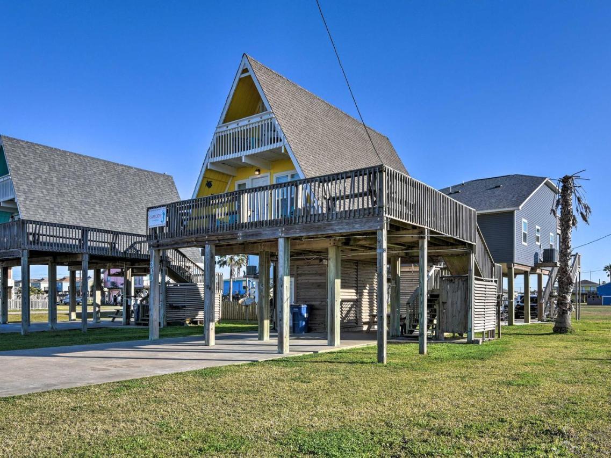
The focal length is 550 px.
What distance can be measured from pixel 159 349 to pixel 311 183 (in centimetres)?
613

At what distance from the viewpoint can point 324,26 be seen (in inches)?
530

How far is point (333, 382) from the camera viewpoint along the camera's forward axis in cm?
953

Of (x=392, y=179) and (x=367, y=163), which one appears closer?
(x=392, y=179)

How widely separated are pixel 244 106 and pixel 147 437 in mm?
15525

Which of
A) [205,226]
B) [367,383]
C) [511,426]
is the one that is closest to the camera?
[511,426]

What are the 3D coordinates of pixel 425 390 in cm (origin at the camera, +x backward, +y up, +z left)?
(-882, -260, -194)

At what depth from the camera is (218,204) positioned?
1643cm

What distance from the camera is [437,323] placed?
712 inches

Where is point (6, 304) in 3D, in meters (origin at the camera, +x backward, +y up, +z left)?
(-27.66, -3.81, 15.04)

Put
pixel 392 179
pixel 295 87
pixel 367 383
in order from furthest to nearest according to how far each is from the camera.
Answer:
pixel 295 87, pixel 392 179, pixel 367 383

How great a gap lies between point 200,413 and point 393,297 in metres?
12.8

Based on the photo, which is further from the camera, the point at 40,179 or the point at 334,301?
the point at 40,179

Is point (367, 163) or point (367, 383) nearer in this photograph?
point (367, 383)

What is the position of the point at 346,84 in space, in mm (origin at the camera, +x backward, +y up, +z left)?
(-15616, 4144, -1168)

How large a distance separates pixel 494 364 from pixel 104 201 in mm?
26355

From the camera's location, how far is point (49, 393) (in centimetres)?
839

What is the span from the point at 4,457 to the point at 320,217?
30.5 feet

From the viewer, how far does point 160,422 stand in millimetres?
6682

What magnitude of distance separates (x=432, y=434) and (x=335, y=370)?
479cm

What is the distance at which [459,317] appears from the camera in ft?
56.5

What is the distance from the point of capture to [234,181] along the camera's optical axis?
20849 mm

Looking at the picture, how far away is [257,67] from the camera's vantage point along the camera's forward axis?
61.4 ft
